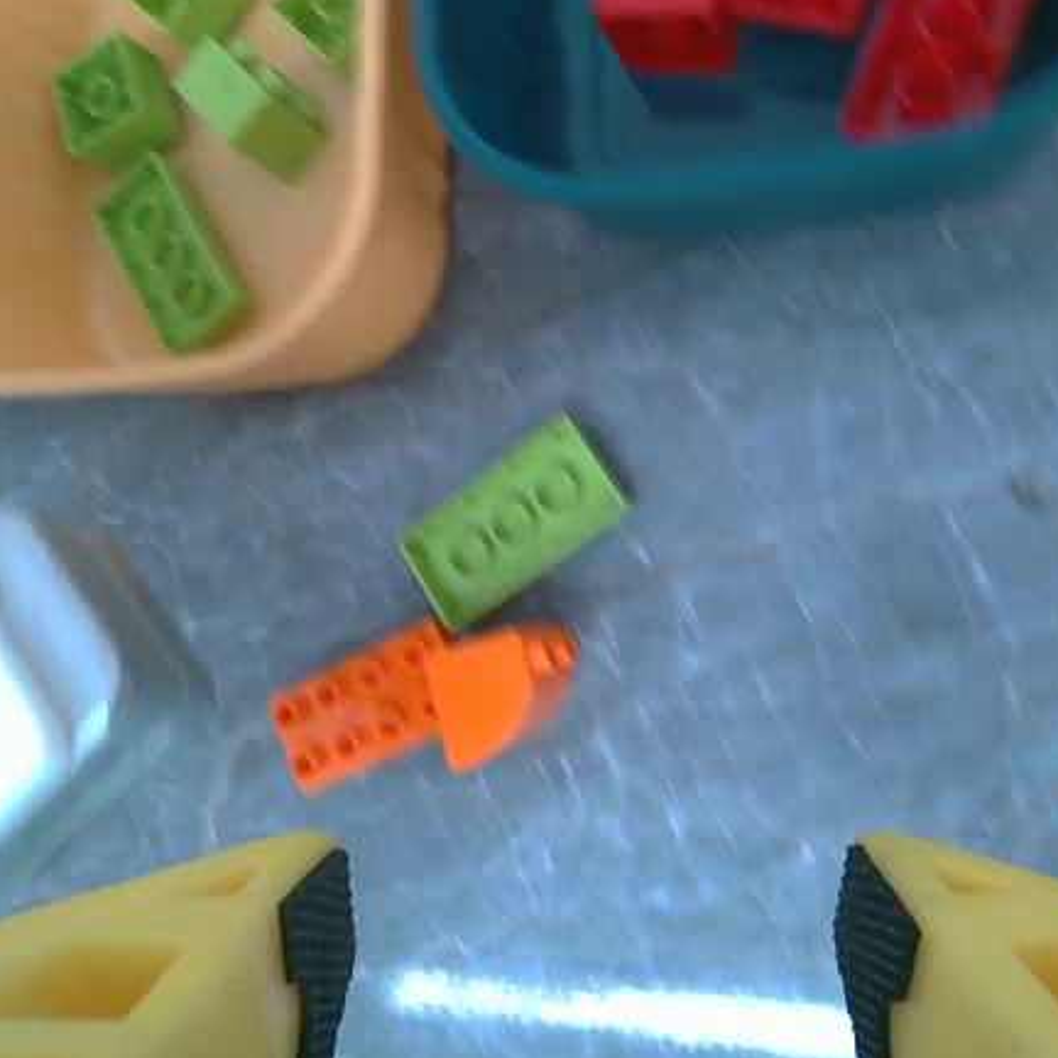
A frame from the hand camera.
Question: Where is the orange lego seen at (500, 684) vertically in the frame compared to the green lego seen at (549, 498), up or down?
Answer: Down.

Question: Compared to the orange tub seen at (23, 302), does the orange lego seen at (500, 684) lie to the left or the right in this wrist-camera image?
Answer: Right.

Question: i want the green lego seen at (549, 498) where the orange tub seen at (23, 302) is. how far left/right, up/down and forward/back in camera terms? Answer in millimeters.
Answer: Left 168 mm; up 63 mm; forward 29 mm.

